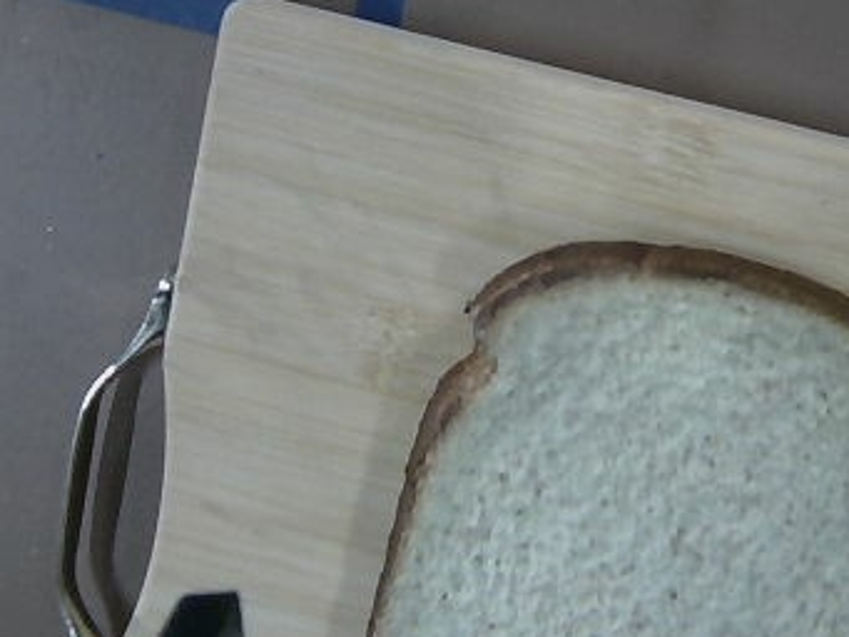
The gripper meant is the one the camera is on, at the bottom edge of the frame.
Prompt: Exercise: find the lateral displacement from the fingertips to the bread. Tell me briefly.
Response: 1.7 cm right, more or less.

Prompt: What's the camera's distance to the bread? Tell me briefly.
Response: Close to 23.2 cm.

